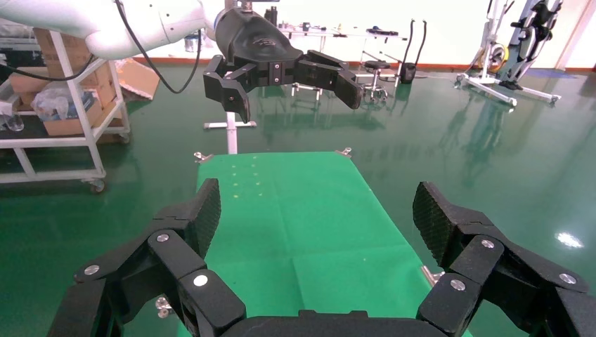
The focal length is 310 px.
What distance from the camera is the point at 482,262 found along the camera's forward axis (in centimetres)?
9.2

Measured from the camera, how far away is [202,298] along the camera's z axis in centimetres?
7.7

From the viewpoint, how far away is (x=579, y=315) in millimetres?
78

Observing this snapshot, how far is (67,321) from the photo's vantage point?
71 mm

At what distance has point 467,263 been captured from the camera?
9.1cm

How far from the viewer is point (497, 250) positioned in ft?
0.317

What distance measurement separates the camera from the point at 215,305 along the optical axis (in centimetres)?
7.5
